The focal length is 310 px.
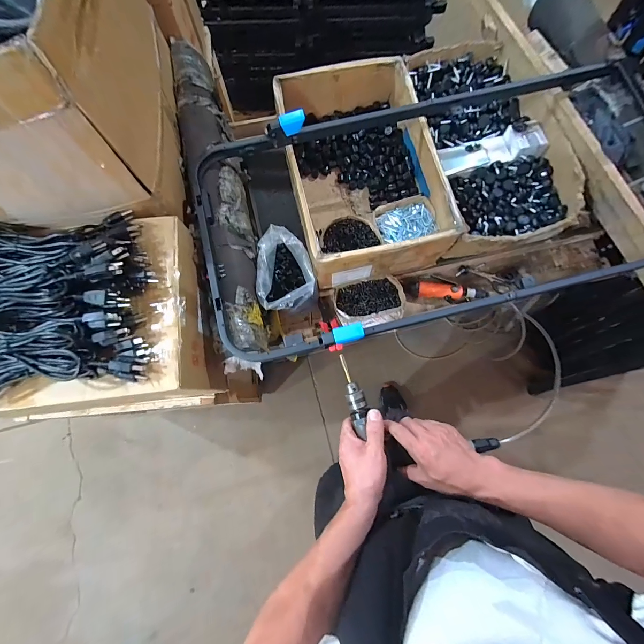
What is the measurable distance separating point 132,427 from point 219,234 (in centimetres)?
114.0

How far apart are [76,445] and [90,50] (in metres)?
1.506

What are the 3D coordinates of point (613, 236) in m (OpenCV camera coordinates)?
(0.757, -0.223, 0.813)

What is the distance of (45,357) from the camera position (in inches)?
20.16

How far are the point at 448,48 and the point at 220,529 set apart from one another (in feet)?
6.273

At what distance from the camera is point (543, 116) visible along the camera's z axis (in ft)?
2.775

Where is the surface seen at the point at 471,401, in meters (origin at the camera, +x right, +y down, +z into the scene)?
(0.696, 0.372, 1.455)

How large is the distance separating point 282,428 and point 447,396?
0.805 meters

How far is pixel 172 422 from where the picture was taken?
1.383m

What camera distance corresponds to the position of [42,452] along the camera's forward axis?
136.3 centimetres

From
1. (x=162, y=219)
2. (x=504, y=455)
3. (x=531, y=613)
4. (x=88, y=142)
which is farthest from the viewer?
(x=504, y=455)

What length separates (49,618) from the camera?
4.053ft

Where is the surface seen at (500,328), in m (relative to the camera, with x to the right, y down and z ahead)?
(0.836, 0.031, 1.460)

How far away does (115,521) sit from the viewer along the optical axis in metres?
1.337

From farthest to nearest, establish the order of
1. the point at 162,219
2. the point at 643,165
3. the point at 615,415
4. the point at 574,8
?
the point at 615,415 > the point at 574,8 > the point at 643,165 > the point at 162,219

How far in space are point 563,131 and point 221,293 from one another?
95.4cm

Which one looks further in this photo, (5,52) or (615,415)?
(615,415)

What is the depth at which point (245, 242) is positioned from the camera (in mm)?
704

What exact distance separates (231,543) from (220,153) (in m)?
1.480

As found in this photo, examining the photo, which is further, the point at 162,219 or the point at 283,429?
the point at 283,429

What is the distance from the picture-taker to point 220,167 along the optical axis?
0.726 metres

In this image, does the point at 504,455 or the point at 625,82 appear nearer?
the point at 625,82

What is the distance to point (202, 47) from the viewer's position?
1.013m
